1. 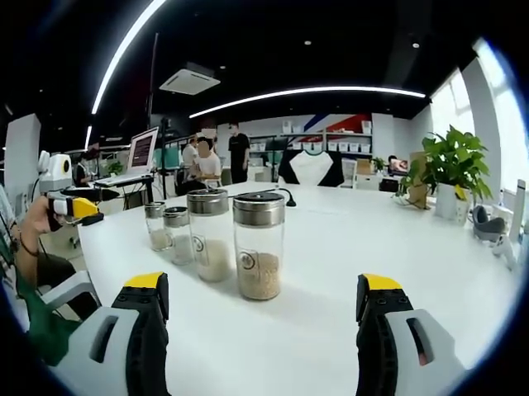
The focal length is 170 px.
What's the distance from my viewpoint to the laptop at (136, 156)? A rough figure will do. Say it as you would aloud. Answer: Thirty-one inches
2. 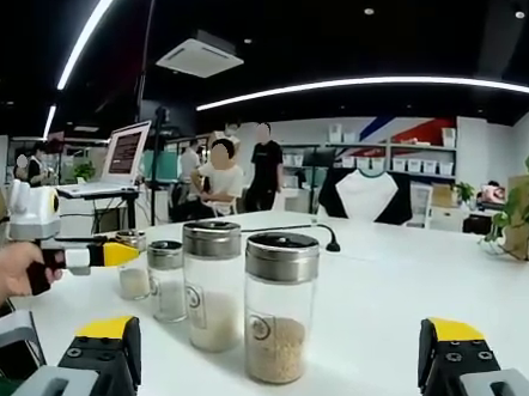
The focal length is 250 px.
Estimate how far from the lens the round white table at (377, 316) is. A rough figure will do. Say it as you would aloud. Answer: Eleven inches
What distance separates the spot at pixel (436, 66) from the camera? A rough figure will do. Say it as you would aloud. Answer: One hundred four inches
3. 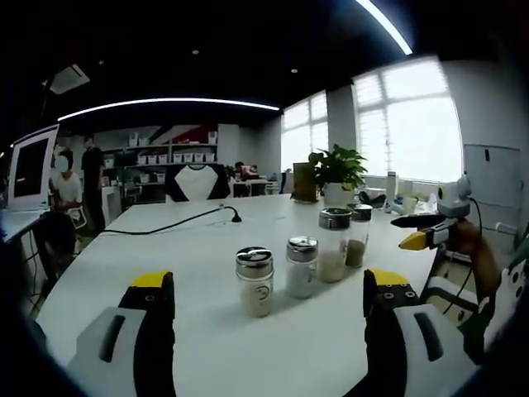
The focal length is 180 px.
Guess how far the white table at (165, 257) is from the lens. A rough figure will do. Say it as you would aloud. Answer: Thirteen inches
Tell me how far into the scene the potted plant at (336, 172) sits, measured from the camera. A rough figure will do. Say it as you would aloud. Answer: Thirty-eight inches
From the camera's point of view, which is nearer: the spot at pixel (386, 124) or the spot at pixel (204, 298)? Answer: The spot at pixel (204, 298)
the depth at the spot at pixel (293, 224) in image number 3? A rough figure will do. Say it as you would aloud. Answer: Twenty-four inches
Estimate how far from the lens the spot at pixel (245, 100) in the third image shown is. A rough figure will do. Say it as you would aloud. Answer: One hundred forty-seven inches
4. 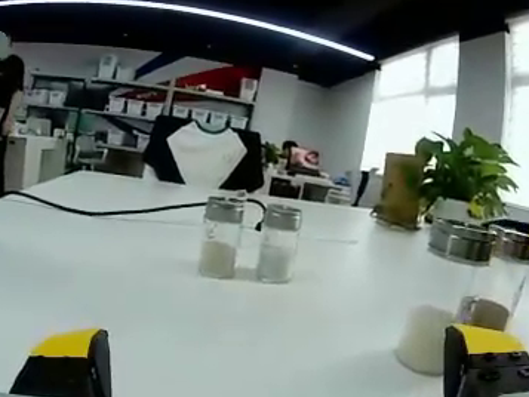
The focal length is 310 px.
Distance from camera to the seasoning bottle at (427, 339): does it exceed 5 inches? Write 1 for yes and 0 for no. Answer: 1
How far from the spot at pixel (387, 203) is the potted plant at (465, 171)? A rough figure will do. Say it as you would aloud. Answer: Twelve inches
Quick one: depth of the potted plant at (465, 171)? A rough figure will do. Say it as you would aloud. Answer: Thirty-two inches
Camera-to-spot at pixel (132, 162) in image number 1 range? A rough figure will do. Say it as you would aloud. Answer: Thirty-two inches
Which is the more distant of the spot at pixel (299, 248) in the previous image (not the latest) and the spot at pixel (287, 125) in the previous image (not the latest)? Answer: The spot at pixel (287, 125) in the previous image (not the latest)
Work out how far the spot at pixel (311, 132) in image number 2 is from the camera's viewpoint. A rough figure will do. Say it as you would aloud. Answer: Two hundred eleven inches
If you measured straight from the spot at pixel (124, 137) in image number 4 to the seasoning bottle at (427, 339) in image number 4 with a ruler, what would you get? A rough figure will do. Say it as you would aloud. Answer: Two hundred three inches
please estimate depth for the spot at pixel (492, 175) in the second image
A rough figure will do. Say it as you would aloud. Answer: One hundred twenty-seven inches
